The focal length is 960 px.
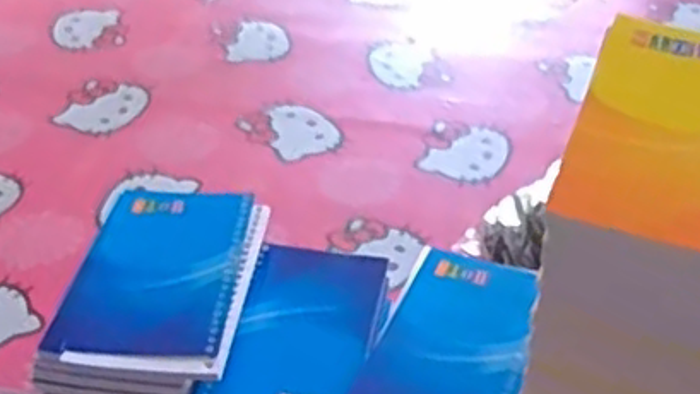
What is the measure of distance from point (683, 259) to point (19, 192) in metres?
0.59

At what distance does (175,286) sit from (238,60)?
43.5 centimetres

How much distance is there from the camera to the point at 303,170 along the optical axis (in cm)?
78.2

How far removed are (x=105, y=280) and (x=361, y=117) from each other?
361 millimetres

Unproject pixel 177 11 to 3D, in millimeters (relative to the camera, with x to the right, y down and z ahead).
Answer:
(-174, -186, 986)

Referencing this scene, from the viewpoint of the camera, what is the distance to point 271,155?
2.621 feet

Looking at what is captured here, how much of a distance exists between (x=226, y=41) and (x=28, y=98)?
0.19 m

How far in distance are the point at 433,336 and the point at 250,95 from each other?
1.319ft

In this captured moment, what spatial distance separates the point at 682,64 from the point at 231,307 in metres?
0.26

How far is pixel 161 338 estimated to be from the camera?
1.618 feet

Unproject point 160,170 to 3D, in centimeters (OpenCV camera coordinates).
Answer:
(-15.4, -2.1, 78.7)

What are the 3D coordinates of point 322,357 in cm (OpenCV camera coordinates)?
(-1.5, 8.6, 51.2)

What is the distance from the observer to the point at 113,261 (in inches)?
20.84

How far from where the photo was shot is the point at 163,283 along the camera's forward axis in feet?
1.69

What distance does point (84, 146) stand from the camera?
0.81 metres

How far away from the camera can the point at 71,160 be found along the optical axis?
2.601 feet

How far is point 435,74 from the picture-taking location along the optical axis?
0.89 meters

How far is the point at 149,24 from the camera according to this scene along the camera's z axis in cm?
96.5
